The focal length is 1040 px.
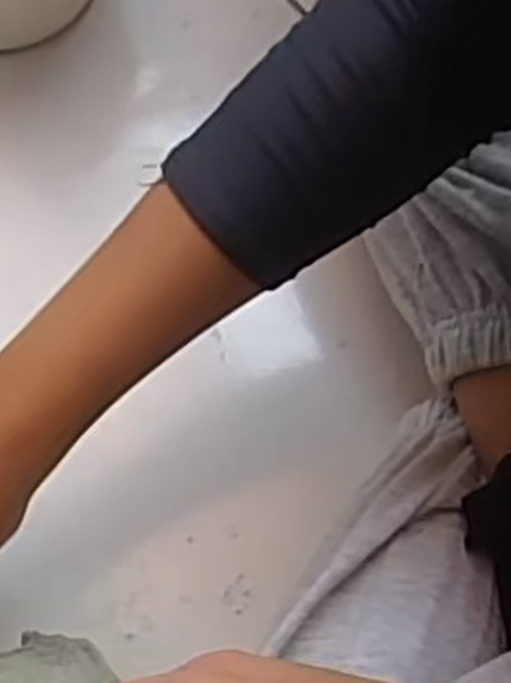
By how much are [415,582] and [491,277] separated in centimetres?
13.4

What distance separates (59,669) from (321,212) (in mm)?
209

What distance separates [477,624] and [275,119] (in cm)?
21.5

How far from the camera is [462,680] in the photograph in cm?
39.7

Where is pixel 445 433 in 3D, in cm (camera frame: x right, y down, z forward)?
(8.6, 4.3, 48.5)

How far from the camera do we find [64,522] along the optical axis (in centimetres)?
54.4

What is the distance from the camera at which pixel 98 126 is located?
0.618 metres

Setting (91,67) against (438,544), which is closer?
(438,544)

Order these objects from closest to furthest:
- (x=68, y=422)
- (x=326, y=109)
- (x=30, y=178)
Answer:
(x=326, y=109) < (x=68, y=422) < (x=30, y=178)

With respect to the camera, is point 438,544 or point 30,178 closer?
point 438,544

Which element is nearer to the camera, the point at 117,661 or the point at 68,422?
the point at 68,422

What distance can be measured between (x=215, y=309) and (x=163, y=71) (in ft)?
0.895

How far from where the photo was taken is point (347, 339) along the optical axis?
1.901ft

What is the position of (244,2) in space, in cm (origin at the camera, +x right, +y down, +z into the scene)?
(-0.8, -20.1, 65.5)

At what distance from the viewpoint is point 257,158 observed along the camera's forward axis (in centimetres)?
37.1

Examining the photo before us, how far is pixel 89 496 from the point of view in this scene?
0.551m

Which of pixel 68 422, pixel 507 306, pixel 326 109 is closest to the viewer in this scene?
pixel 326 109

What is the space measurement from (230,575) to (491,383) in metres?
0.162

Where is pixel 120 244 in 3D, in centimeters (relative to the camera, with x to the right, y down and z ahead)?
(-5.1, -3.6, 39.9)

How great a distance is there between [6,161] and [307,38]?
0.919ft

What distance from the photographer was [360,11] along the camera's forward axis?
1.192 feet

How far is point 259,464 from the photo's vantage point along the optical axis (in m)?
0.567

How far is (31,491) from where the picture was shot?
16.13 inches
